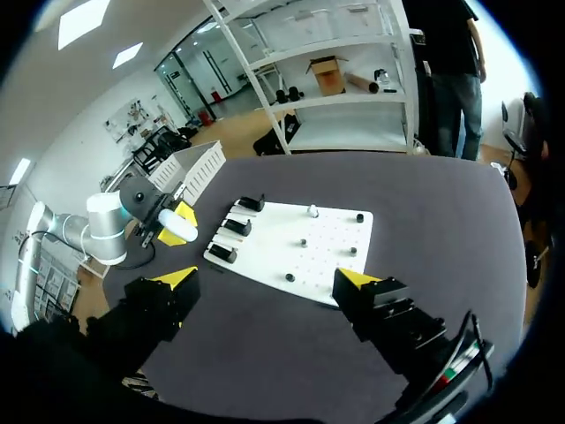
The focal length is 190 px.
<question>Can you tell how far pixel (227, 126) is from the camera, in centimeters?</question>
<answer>About 346.0 cm</answer>
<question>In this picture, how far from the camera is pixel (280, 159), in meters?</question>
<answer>About 0.499 m</answer>
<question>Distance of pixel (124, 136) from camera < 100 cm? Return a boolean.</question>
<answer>False</answer>
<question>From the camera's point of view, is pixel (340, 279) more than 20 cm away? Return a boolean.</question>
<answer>False</answer>
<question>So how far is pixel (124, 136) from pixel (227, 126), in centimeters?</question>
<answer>About 249.1 cm</answer>
